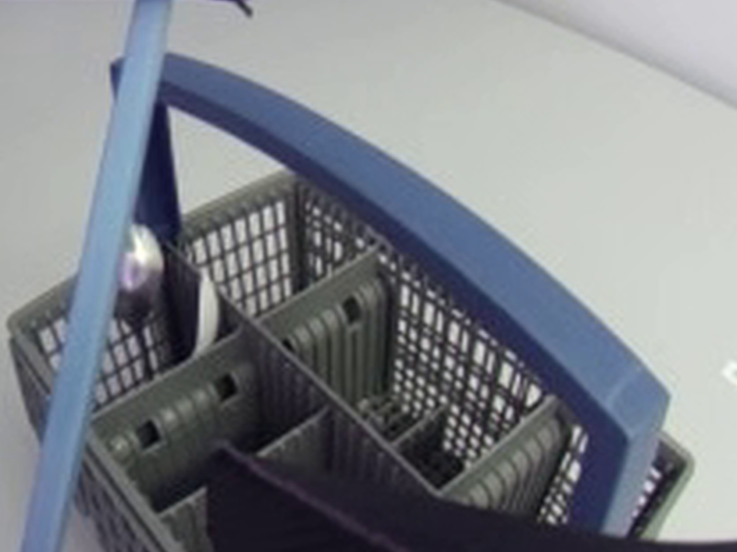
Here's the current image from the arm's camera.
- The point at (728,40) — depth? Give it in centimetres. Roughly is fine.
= 62
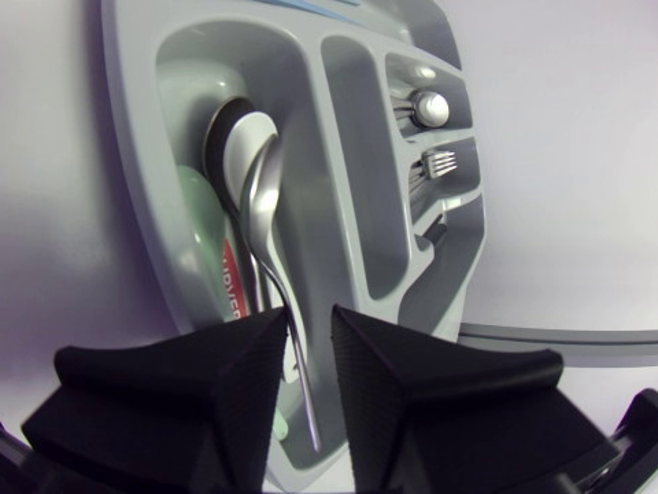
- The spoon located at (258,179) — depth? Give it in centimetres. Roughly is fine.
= 10
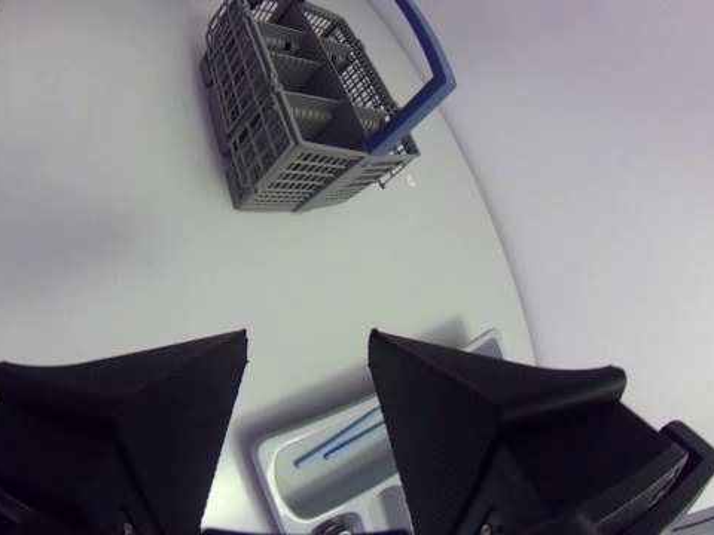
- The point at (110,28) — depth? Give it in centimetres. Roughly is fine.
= 24
